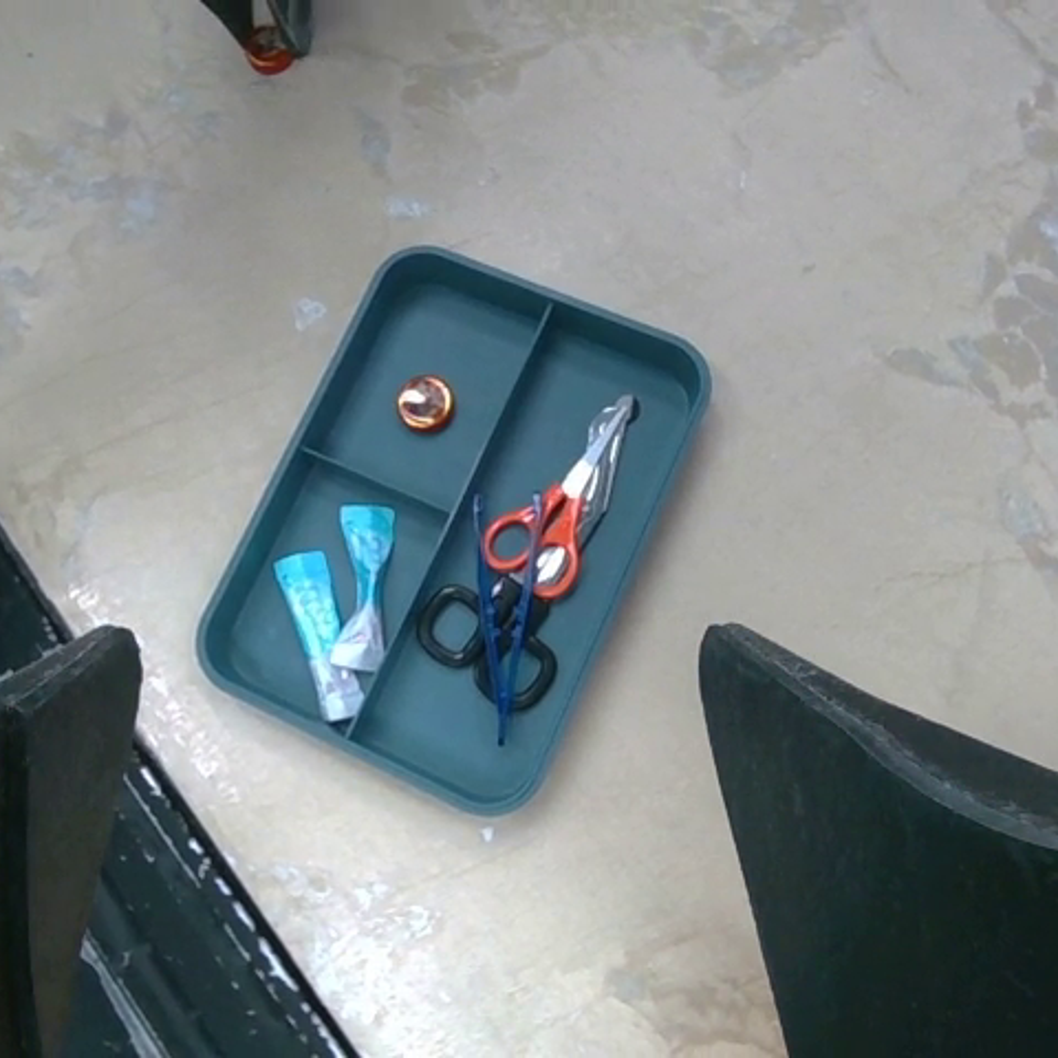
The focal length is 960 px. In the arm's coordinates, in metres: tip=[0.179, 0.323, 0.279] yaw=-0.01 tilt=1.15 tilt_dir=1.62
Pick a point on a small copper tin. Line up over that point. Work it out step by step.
Small copper tin: pixel (428, 404)
Going straight down, the gripper lands at: (512, 735)
Gap right in the image ≈ -0.033 m
Gap up in the image ≈ 0.147 m
Image right, in the arm's axes = (cos(yaw), sin(yaw)) = (cos(-0.01), sin(-0.01)) = (1.000, -0.010)
Image up, in the arm's axes = (-sin(yaw), cos(yaw)) = (0.010, 1.000)
Move = gap right · image right + gap up · image up = -0.033 · (1.000, -0.010) + 0.147 · (0.010, 1.000) = (-0.032, 0.147) m
New position = tip + move = (0.179, 0.323) + (-0.032, 0.147) = (0.147, 0.470) m
Length of the move = √((-0.032)² + 0.147²) = 0.150 m
Lined up before the move (within 0.02 m)? 0.150 ≥ 0.02, so no
